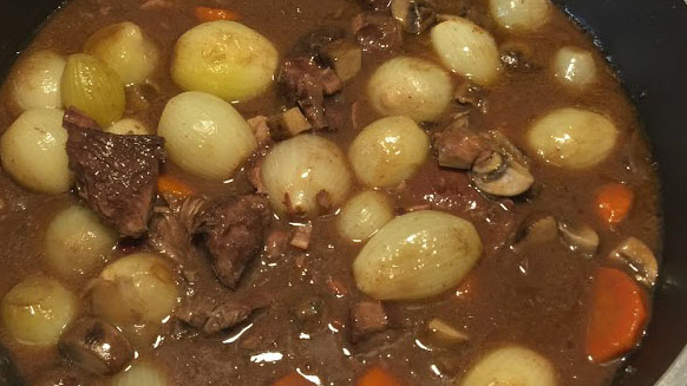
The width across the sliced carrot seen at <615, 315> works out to 22 mm.
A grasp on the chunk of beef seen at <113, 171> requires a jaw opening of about 39 mm.
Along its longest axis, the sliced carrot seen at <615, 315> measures 35 mm.
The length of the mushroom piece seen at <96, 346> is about 27 mm.
